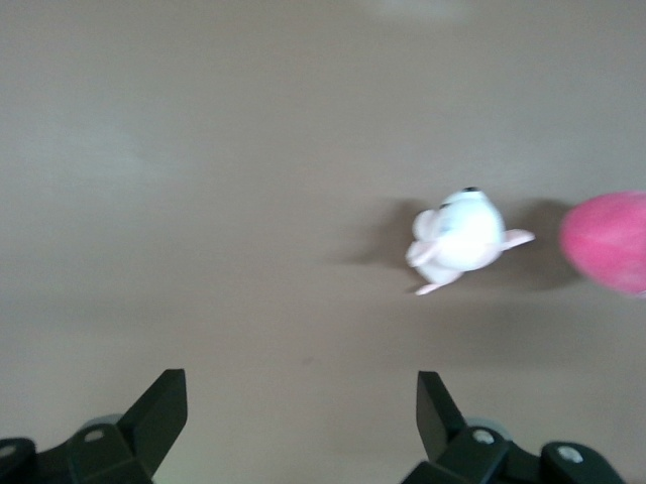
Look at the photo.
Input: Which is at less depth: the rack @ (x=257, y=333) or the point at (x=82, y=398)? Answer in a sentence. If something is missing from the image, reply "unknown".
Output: unknown
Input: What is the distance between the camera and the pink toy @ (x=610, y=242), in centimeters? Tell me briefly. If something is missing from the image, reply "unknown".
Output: 56.2 cm from the camera.
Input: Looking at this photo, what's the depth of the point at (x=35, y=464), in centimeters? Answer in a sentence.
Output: I'd estimate 10.3 cm.
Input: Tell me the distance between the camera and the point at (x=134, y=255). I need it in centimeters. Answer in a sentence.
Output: It's 62.7 cm away.
